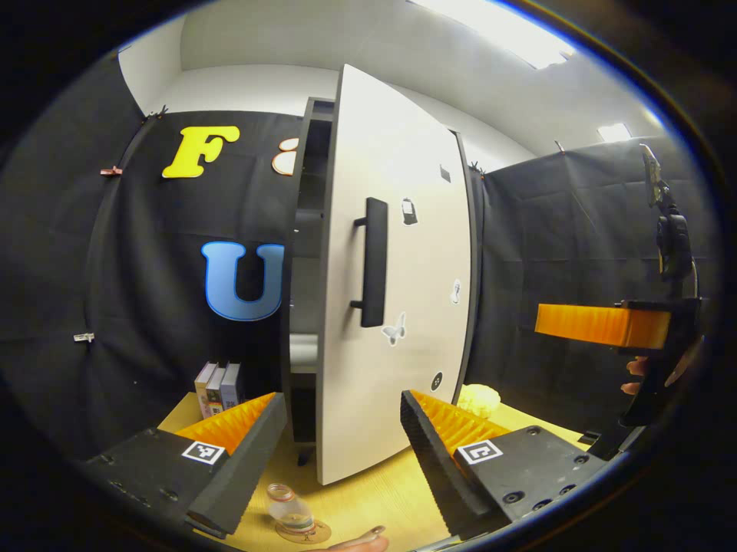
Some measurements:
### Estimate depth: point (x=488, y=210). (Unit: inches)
52.7 in.

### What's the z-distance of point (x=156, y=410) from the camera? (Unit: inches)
21.9 in.

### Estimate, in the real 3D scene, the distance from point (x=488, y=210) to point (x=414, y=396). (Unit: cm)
150.3 cm.

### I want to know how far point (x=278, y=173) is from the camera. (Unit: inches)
32.6 in.

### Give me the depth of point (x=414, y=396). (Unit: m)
0.133 m.

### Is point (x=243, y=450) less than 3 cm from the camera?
Nope.

